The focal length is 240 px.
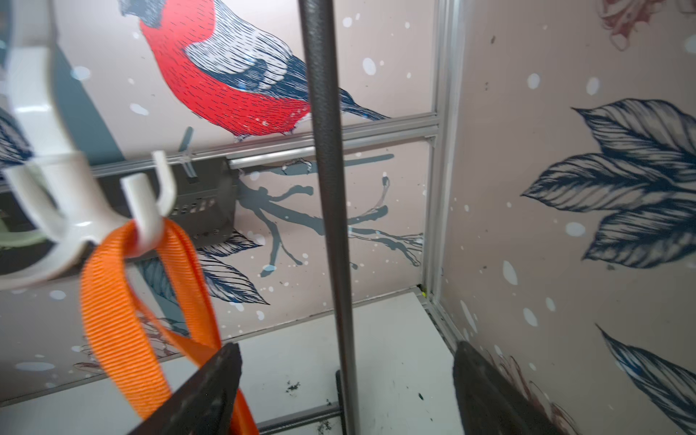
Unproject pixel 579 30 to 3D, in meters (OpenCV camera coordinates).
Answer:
(0.216, -0.159, 0.225)

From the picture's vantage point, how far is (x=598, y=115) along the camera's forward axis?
0.731ft

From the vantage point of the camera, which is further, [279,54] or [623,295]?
[279,54]

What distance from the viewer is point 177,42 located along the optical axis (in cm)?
37.2

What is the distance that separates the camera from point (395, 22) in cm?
41.4

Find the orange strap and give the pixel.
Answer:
(113, 301)

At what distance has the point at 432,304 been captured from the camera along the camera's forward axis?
2.202 feet

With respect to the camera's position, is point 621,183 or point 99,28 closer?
point 621,183

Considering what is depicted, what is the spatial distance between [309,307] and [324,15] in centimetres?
63.9

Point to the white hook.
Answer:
[75, 210]

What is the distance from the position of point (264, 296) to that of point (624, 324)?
0.610 m

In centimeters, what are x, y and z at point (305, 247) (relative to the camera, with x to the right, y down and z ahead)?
(-9.5, 7.3, 57.9)

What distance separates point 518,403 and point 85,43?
1.905ft

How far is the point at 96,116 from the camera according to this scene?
1.276ft

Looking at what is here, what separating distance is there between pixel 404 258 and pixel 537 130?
426 millimetres

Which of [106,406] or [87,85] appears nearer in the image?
[87,85]

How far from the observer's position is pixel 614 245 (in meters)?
0.230

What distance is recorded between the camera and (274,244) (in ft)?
1.831

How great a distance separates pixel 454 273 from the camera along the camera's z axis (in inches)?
22.43
